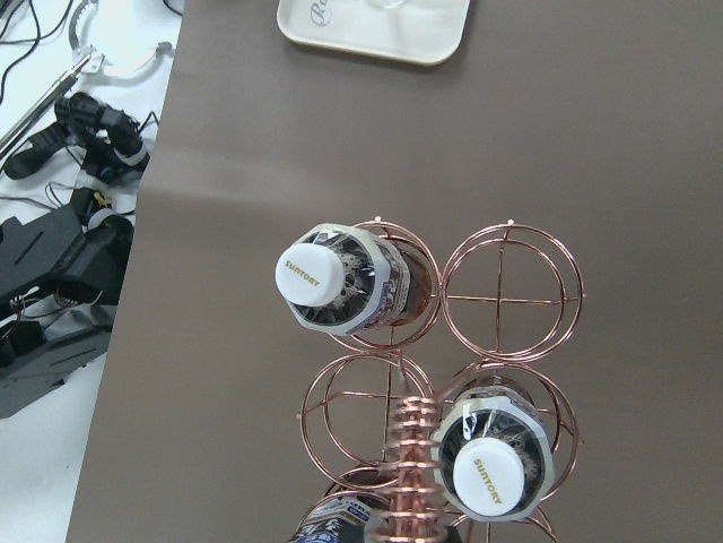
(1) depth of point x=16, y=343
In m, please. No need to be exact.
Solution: 0.61m.
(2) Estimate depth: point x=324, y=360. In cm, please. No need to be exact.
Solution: 58cm.
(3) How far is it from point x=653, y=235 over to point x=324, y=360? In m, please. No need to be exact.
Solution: 0.37m.
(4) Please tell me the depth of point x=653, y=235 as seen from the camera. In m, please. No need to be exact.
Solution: 0.54m.
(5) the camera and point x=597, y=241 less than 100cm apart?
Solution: Yes.
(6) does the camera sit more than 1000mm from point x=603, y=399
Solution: No.
